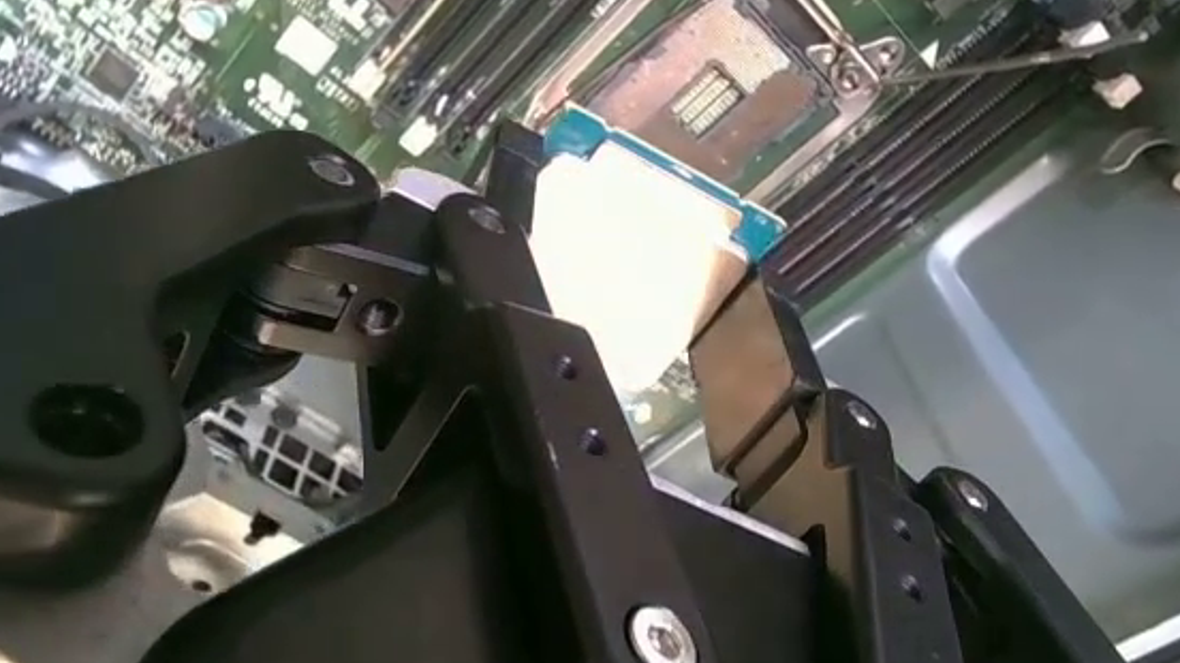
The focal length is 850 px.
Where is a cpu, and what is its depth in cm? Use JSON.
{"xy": [635, 253], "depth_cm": 15.0}
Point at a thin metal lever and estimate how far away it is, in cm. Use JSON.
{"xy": [1035, 58], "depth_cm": 20.4}
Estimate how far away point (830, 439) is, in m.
0.112
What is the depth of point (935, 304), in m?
0.266
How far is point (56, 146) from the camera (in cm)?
27.1
